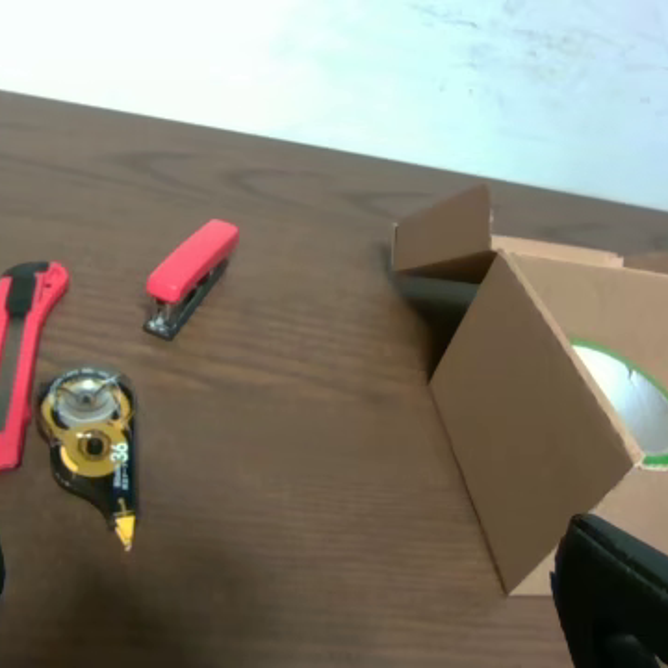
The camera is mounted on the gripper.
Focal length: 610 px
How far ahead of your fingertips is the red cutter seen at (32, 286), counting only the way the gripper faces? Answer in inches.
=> 9.8 in
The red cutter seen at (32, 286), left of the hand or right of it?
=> left
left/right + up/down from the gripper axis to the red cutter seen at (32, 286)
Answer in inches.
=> left: 5.4 in / down: 2.1 in
